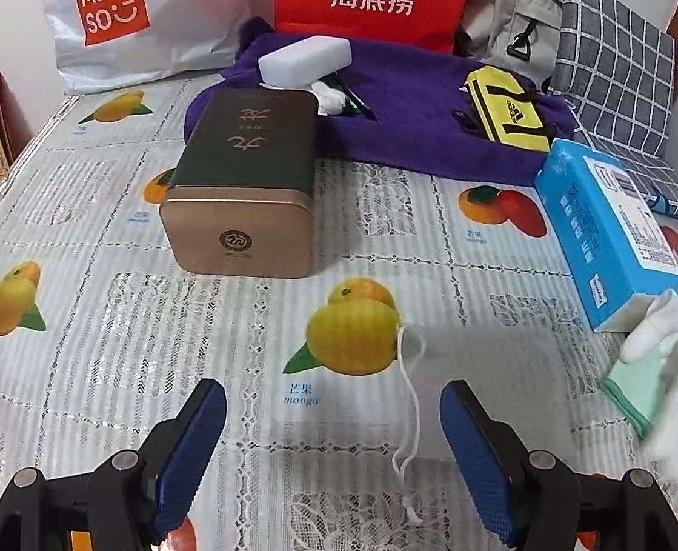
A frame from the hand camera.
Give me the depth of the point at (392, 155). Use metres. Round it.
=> 0.29 m
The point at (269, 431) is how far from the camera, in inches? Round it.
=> 7 in
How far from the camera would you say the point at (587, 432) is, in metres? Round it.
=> 0.18 m
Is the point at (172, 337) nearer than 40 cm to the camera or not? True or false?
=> true
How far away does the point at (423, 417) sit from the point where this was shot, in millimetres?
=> 182 mm
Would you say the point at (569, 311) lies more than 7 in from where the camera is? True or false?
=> true
